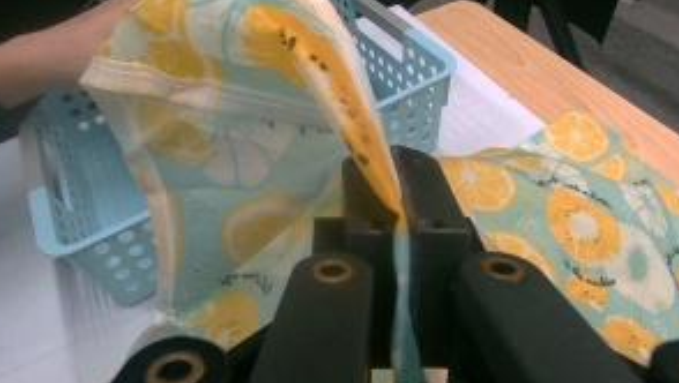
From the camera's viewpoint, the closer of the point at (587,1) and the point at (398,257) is the point at (398,257).
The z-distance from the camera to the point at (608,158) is 14.5 in.
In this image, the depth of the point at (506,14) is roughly 56.3 in.
